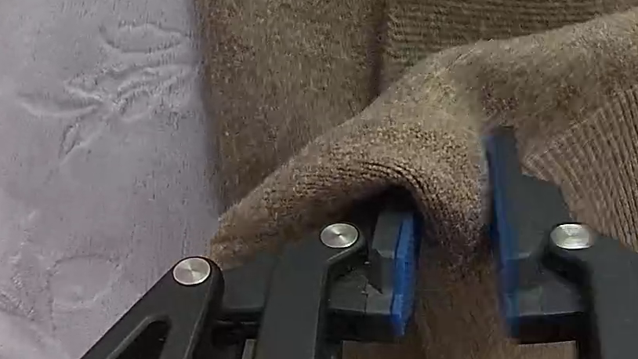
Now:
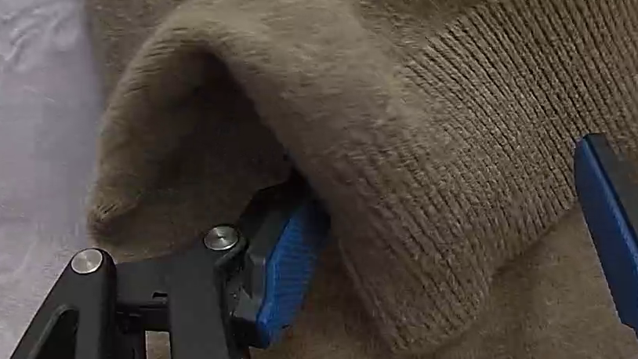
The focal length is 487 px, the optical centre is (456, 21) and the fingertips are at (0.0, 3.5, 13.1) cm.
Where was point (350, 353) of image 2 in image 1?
out of view
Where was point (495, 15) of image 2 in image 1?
[587, 134]
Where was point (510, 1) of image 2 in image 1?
[598, 123]
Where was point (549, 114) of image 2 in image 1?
[612, 215]
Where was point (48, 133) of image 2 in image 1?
[146, 184]
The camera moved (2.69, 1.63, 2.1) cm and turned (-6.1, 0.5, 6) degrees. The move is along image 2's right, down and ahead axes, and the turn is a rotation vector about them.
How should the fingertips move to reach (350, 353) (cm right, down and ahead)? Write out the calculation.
Match in image 1: out of view, so can't triangulate
Depth ≈ 13.7 cm
Right of the camera ≈ -3.7 cm
Down from the camera ≈ 11.5 cm
Offset = (right, down, depth) - fingertips = (-3.7, 11.5, 13.7) - (0.0, 3.5, 13.1) = (-3.7, 8.0, 0.6) cm
Is that point where the fingertips would close? no
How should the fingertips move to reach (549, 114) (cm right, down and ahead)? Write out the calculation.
Match in image 1: (612, 215)
Lens distortion: too large to triangulate
Depth ≈ 13.8 cm
Right of the camera = (x - centre x) × depth / focal length = (549 - 456) × 13.8 / 487 = 2.6 cm
Down from the camera = (y - centre y) × depth / focal length = (114 - 21) × 13.8 / 487 = 2.6 cm
Offset = (right, down, depth) - fingertips = (2.6, 2.6, 13.8) - (0.0, 3.5, 13.1) = (2.6, -0.9, 0.7) cm
Is that point where the fingertips would close? maybe
